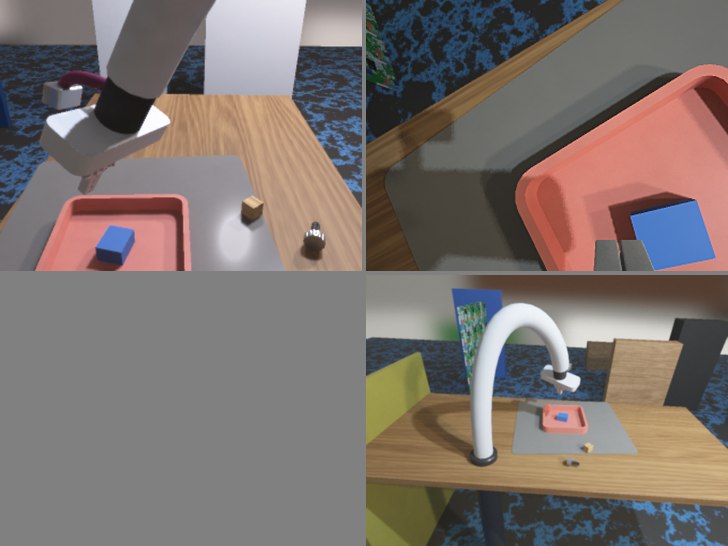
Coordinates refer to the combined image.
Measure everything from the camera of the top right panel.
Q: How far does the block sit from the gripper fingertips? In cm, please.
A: 9.9 cm
